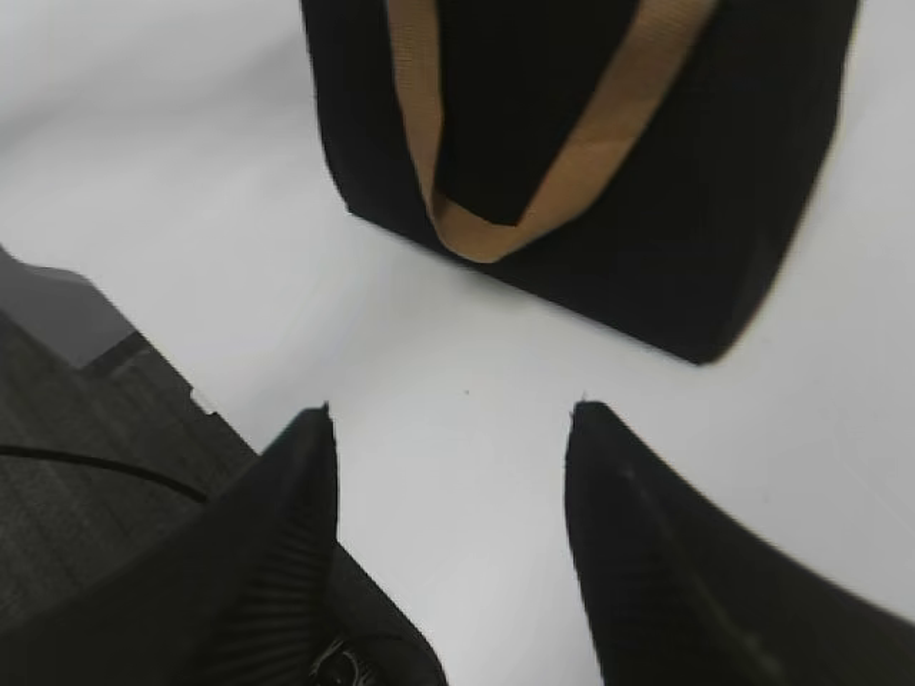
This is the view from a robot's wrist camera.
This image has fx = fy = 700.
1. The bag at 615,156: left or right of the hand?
right
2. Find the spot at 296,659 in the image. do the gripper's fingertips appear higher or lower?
higher
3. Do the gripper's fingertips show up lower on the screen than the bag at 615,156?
yes
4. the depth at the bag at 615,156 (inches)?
12.0 inches
